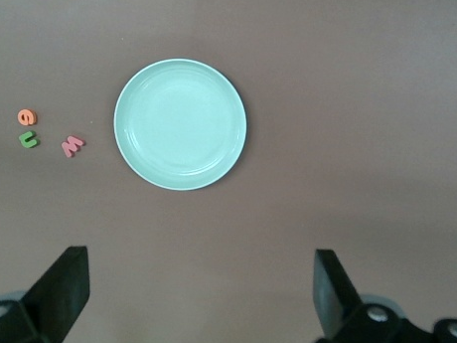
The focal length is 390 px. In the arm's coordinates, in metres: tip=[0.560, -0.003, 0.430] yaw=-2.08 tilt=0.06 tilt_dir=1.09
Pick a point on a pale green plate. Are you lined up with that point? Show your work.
Pale green plate: pixel (180, 123)
Where the gripper would land: (237, 125)
Error right in the image ≈ -0.089 m
Error up in the image ≈ 0.001 m
Image right, in the arm's axes = (cos(yaw), sin(yaw)) = (cos(-2.08), sin(-2.08)) = (-0.487, -0.873)
Image up, in the arm's axes = (-sin(yaw), cos(yaw)) = (0.873, -0.487)
Move = error right * image right + error up * image up = -0.089 * (-0.487, -0.873) + 0.001 * (0.873, -0.487) = (0.044, 0.077) m
Target = tip + move = (0.560, -0.003) + (0.044, 0.077) = (0.604, 0.074) m
Length of the move = sqrt(0.044^2 + 0.077^2) = 0.089 m
Lined up (within 0.02 m)? 0.089 >= 0.02, so no
